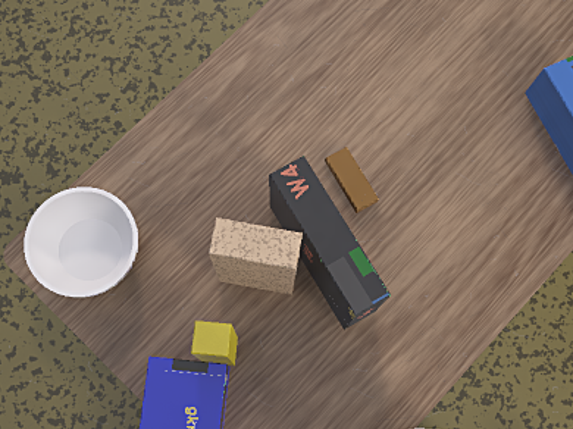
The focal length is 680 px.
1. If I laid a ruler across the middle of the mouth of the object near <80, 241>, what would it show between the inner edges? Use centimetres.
7.8
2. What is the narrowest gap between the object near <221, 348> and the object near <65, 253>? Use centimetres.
7.1
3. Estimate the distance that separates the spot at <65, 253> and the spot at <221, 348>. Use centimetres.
16.9
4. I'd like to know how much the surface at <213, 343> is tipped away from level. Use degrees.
0
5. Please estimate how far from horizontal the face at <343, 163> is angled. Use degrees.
0
